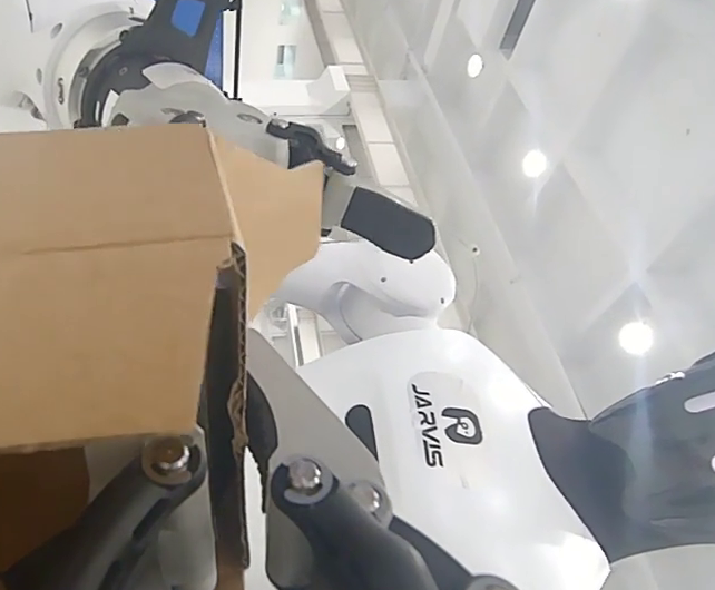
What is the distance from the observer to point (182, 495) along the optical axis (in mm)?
79

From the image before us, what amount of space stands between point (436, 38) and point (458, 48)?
0.356 m

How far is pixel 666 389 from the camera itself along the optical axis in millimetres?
517

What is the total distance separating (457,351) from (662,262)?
419.3cm

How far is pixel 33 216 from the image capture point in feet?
0.293

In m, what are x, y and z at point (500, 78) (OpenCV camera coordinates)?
(1.278, -1.970, 5.358)

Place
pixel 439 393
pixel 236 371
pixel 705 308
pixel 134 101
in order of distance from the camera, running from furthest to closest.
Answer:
pixel 705 308 > pixel 439 393 > pixel 134 101 > pixel 236 371

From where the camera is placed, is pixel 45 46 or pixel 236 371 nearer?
pixel 236 371

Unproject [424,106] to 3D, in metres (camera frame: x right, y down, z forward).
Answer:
(0.702, -2.029, 6.174)

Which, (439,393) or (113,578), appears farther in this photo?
(439,393)

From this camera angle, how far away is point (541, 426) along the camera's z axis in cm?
48.9

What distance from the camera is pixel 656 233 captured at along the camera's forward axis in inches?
165.70

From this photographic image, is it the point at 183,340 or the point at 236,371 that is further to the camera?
the point at 236,371

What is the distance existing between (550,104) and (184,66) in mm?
5205

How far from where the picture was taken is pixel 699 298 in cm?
397.1

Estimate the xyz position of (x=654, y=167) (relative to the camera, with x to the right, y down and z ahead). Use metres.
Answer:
(2.046, -0.882, 4.235)

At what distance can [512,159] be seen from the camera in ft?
17.446

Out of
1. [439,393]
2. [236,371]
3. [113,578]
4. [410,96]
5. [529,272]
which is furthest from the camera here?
[410,96]

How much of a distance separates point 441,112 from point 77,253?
6.355 meters

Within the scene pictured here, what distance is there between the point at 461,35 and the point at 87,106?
6.230 metres

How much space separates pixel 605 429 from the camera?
0.532m

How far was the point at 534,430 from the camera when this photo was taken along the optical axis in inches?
18.81

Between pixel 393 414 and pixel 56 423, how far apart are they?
0.396 m
